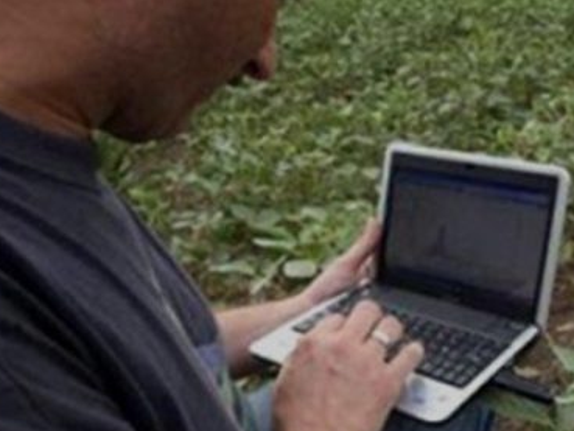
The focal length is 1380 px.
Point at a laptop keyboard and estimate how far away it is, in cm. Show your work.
Pixel: (433, 336)
Edges: (313, 313), (490, 361)
Size in the image = √((490 − 313)² + (361 − 313)²) = 183 px
Actual size ≈ 20.0 cm
Distance = focal length × actual size ÷ size in the image = 1380 × 20.0 ÷ 183 = 150.8 cm
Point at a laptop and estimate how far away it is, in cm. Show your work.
Pixel: (456, 268)
Edges: (400, 409), (521, 161)
Size in the image = √((521 − 400)² + (409 − 161)²) = 276 px
Actual size ≈ 31.2 cm
Distance = focal length × actual size ÷ size in the image = 1380 × 31.2 ÷ 276 = 156.0 cm
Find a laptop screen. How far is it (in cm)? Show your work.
Pixel: (467, 232)
Edges: (386, 203), (543, 263)
Size in the image = √((543 − 386)² + (263 − 203)²) = 168 px
Actual size ≈ 19.1 cm
Distance = focal length × actual size ÷ size in the image = 1380 × 19.1 ÷ 168 = 156.9 cm
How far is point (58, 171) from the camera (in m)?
0.997
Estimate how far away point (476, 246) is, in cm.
156.7
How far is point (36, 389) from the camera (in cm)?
86.2
